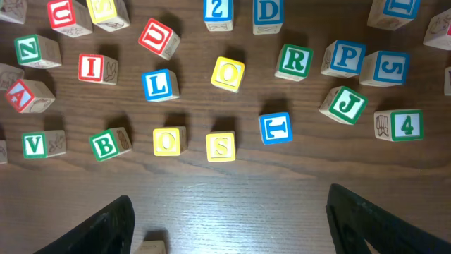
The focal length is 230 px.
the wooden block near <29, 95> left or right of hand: Left.
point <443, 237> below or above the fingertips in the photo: Below.
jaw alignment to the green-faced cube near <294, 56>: 0.072 metres to the right, 0.039 metres up.
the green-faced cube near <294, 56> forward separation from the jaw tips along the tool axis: 0.169 metres.
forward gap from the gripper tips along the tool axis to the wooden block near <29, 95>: 0.180 metres.
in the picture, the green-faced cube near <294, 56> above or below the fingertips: Above.
